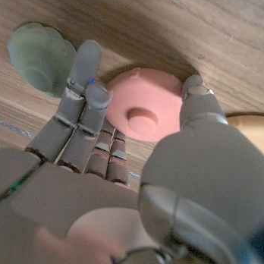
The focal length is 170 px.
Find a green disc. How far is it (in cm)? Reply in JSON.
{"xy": [40, 57], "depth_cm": 12.6}
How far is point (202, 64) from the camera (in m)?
0.119
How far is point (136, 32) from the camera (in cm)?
11.3
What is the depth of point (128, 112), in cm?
14.4
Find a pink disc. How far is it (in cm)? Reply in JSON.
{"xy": [144, 105], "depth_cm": 13.3}
